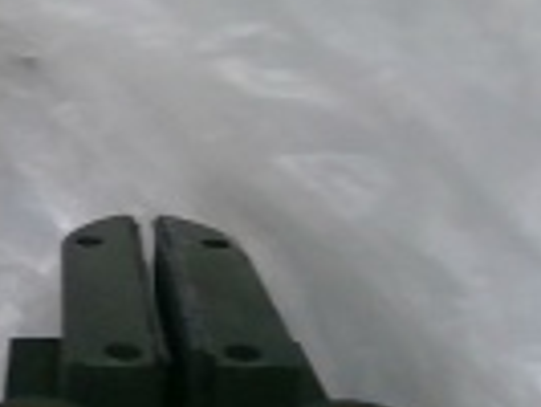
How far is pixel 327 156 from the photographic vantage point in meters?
0.135

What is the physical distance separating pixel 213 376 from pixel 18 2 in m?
0.091

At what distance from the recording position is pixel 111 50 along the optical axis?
140 mm

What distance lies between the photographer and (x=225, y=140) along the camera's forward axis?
0.444 feet

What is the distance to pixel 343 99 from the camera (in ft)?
0.453

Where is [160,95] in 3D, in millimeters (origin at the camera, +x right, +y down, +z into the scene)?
(-17, -17, 137)

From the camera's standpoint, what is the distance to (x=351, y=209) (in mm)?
128

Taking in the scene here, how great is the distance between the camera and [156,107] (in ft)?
0.449

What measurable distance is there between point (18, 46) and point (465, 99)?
6.8 centimetres

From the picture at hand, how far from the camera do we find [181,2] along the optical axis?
0.476 ft

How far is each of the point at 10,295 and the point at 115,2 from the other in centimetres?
5.8

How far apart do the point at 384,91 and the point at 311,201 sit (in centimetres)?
2.3

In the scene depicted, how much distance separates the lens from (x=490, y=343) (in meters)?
0.123

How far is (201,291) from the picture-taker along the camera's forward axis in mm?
85

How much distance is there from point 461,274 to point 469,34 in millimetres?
41

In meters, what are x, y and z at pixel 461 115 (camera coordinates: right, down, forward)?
(0.026, -0.012, 0.138)

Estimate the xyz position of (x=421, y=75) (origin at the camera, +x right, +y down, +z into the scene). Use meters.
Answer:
(0.021, -0.019, 0.141)
